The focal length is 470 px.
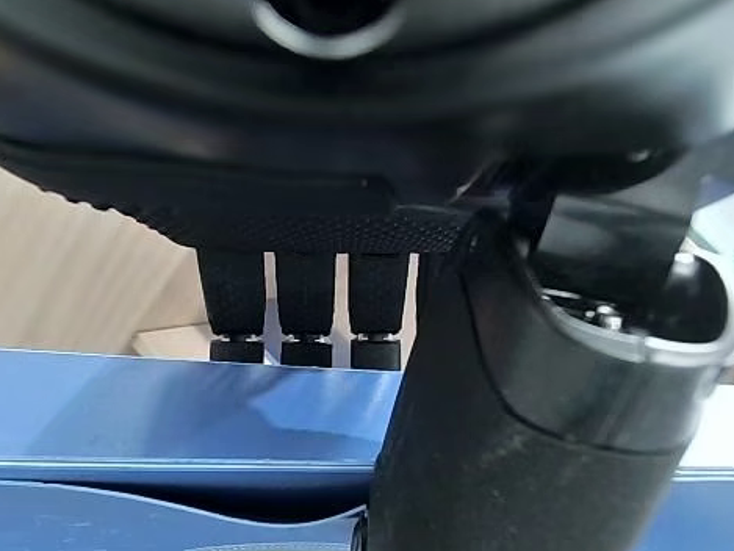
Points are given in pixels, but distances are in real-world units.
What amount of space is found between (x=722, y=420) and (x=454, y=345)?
104 millimetres

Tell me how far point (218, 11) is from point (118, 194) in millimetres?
28

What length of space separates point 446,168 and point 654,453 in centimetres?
4.6

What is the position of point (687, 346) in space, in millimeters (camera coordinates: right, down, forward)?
(38, 9, 56)

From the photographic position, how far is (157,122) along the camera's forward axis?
5.2cm

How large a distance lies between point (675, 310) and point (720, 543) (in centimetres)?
10.7

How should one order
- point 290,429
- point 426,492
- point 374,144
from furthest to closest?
point 290,429, point 426,492, point 374,144

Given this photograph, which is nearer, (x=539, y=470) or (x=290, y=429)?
(x=539, y=470)

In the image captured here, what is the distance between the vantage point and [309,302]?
14.2 centimetres

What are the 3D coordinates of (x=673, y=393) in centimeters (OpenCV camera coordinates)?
(3.7, 1.4, 5.7)

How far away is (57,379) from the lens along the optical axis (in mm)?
111

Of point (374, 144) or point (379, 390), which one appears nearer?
point (374, 144)

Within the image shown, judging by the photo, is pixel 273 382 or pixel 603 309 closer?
pixel 603 309

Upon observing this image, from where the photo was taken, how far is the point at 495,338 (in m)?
0.06

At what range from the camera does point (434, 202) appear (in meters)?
0.06

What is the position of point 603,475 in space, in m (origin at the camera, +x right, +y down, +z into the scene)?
(0.032, 0.027, 0.062)

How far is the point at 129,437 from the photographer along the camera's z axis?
0.10 meters

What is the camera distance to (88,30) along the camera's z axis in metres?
0.05

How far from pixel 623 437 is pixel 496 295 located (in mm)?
24

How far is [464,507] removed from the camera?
69 millimetres

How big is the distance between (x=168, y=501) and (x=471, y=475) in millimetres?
69

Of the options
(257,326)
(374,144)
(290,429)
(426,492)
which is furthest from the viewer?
(257,326)

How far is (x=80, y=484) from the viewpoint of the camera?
95 mm
